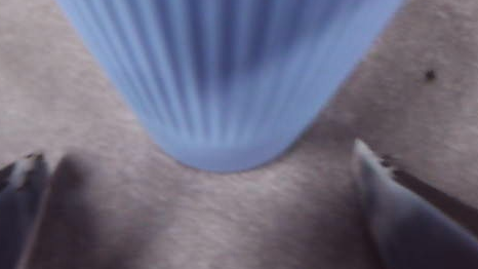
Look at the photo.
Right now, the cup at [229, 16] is 88 millimetres from the gripper tips.
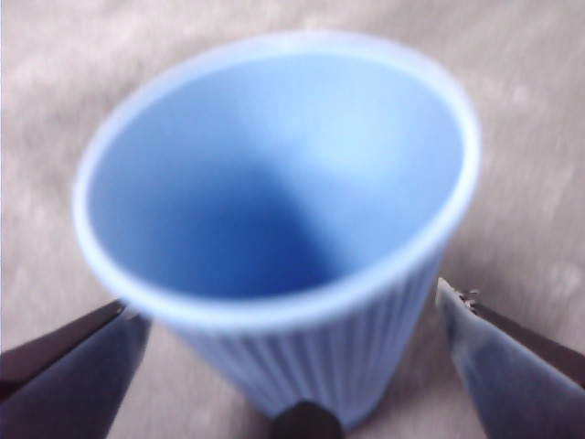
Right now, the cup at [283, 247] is 26 millimetres from the gripper tips.
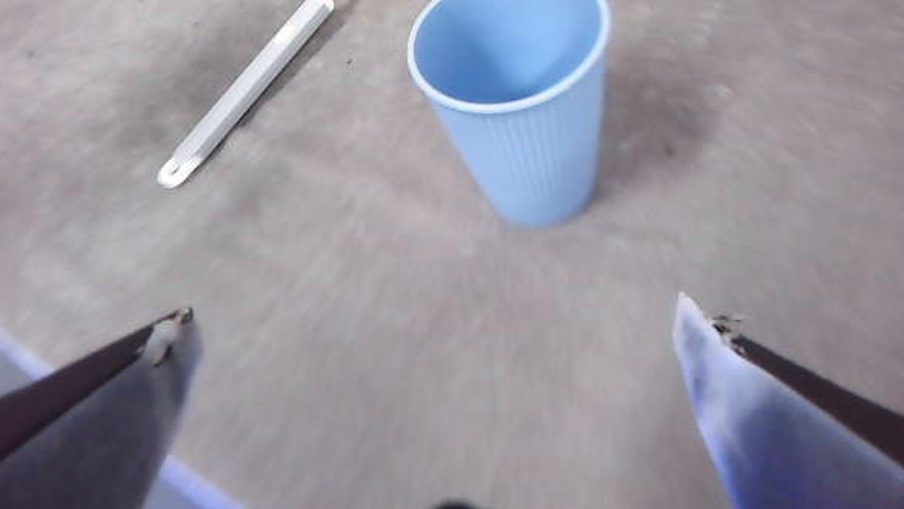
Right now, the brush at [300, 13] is 379 millimetres from the gripper tips.
